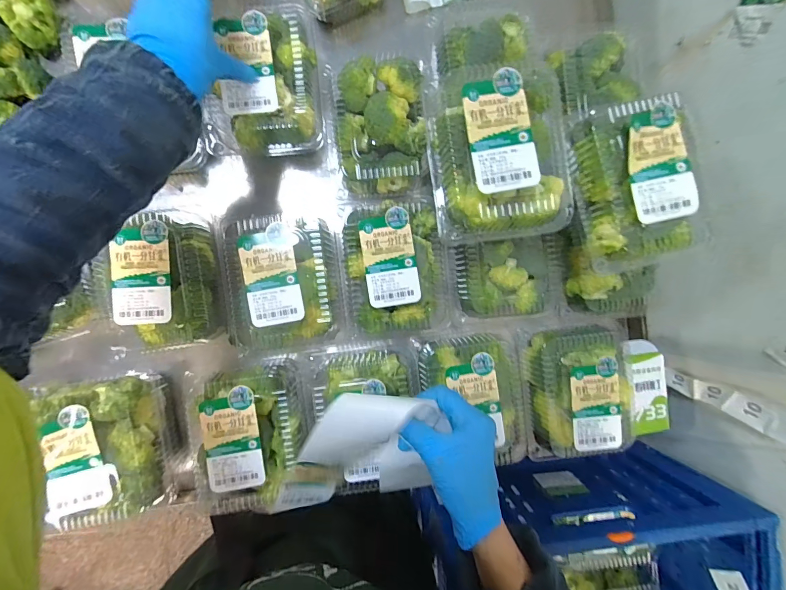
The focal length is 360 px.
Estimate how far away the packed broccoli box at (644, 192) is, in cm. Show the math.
Edge pixels: (624, 102), (644, 264)
True span ≈ 16.5 cm
Apparent span = sqrt((644 - 624)^2 + (264 - 102)^2) = 163 px
Depth = focal length * true span / apparent span = 360 * 16.5 / 163 = 36.4 cm
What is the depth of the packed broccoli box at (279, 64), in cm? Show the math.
Edge pixels: (264, 0), (264, 156)
True span ≈ 19.0 cm
Apparent span = 156 - 0 = 156 px
Depth = focal length * true span / apparent span = 360 * 19.0 / 156 = 43.8 cm
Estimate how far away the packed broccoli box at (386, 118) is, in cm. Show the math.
Edge pixels: (369, 56), (373, 197)
True span ≈ 17.7 cm
Apparent span = sqrt((373 - 369)^2 + (197 - 56)^2) = 141 px
Depth = focal length * true span / apparent span = 360 * 17.7 / 141 = 45.2 cm
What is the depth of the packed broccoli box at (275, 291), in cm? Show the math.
Edge pixels: (278, 214), (278, 350)
True span ≈ 16.3 cm
Apparent span = 350 - 214 = 136 px
Depth = focal length * true span / apparent span = 360 * 16.3 / 136 = 43.1 cm
